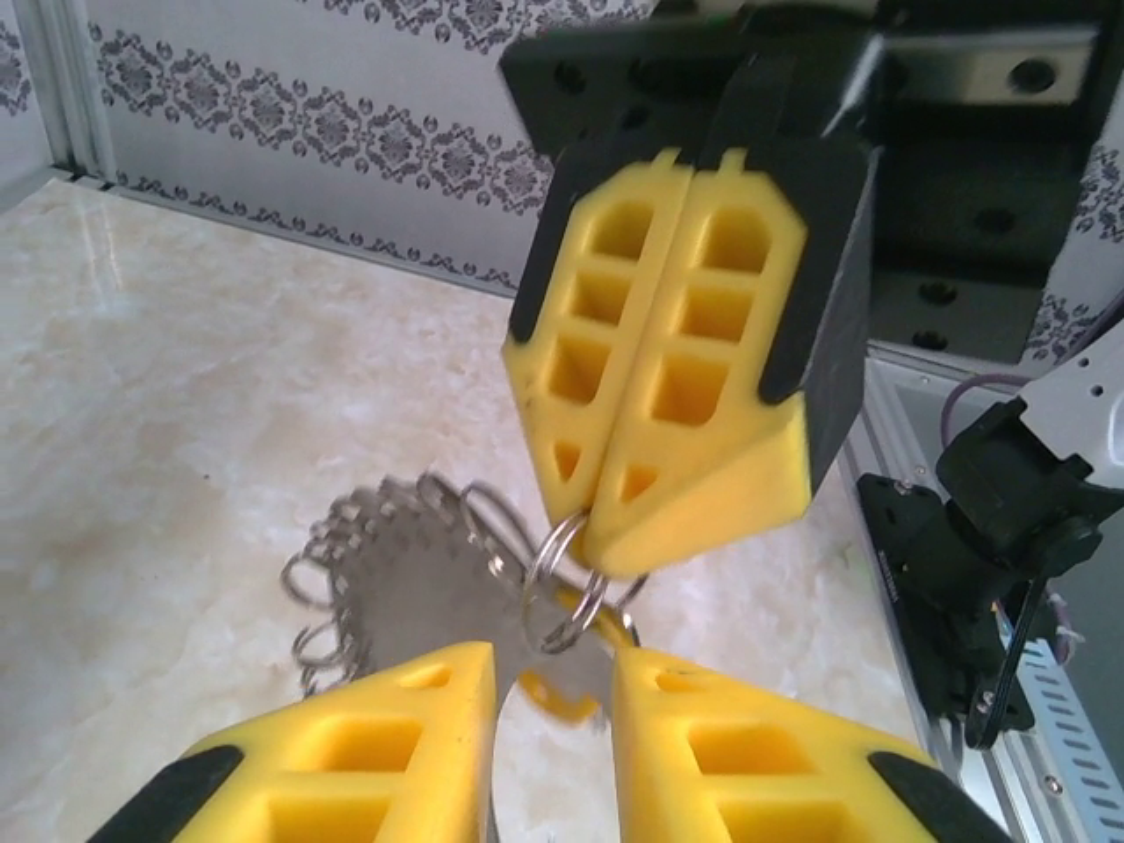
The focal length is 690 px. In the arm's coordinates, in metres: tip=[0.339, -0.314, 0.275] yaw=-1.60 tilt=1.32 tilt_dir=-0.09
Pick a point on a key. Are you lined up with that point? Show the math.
Key: at (559, 694)
Where the gripper would land if lowered straight down: below the image
Offset right in the image ≈ 0.008 m
Offset up in the image ≈ 0.013 m
Image right, in the arm's axes = (cos(yaw), sin(yaw)) = (cos(-1.60), sin(-1.60)) = (-0.029, -1.000)
Image up, in the arm's axes = (-sin(yaw), cos(yaw)) = (1.000, -0.029)
Move = offset right × image right + offset up × image up = 0.008 × (-0.029, -1.000) + 0.013 × (1.000, -0.029) = (0.013, -0.008) m
Target = tip + move = (0.339, -0.314) + (0.013, -0.008) = (0.352, -0.322) m
Length of the move = √(0.013² + (-0.008)²) = 0.015 m
Lined up (within 0.02 m)? 0.015 < 0.02, so yes
